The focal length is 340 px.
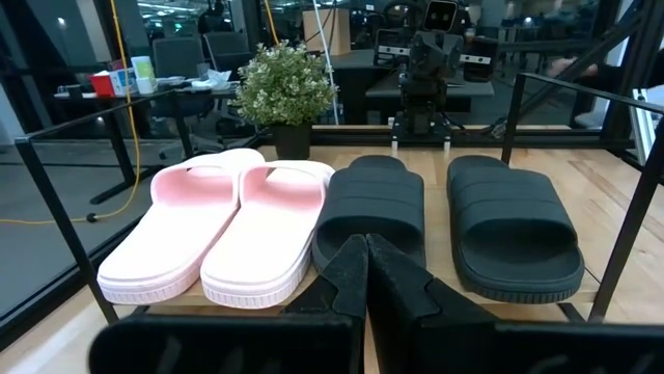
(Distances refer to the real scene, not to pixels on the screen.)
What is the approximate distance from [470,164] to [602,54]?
428 millimetres

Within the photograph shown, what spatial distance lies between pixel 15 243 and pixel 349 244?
3.045 metres

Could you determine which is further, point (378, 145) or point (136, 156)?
point (136, 156)

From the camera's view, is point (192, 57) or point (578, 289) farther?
point (192, 57)

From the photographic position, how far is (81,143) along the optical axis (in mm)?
4164

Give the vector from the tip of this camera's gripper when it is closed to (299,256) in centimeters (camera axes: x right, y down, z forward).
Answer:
(-3.9, 3.4, 16.4)

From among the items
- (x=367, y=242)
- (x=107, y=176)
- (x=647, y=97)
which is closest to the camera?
(x=367, y=242)

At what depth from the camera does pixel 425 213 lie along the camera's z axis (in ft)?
1.248

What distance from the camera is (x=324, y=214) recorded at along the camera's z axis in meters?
0.289

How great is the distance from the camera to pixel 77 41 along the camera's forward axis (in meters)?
3.430

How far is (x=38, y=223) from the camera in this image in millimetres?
2441

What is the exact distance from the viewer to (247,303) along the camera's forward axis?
24.3 cm

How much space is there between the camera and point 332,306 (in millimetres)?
60

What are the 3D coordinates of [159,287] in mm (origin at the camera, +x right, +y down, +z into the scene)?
(-132, 72, 250)

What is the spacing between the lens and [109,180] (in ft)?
10.297

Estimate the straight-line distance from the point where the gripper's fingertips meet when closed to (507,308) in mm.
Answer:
200

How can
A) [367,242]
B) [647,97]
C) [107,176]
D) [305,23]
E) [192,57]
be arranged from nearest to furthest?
[367,242] → [647,97] → [305,23] → [192,57] → [107,176]

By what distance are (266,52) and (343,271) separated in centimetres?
58.5

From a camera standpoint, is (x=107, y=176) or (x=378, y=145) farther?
(x=107, y=176)

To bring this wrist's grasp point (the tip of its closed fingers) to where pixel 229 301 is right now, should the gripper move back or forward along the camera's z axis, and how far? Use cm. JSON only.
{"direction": "forward", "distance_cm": 13.4}

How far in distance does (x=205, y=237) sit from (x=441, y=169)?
1.455ft

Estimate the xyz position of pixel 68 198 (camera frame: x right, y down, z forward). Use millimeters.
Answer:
(-2254, 66, 2813)

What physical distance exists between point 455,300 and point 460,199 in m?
0.256

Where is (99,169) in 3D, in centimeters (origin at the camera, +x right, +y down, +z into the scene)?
(-239.7, -21.6, 337.8)

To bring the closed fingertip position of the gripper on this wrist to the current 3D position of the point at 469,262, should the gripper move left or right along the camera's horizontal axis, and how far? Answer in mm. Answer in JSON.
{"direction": "right", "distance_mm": 96}

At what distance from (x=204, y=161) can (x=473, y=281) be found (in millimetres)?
285

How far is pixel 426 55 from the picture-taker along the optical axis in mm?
498
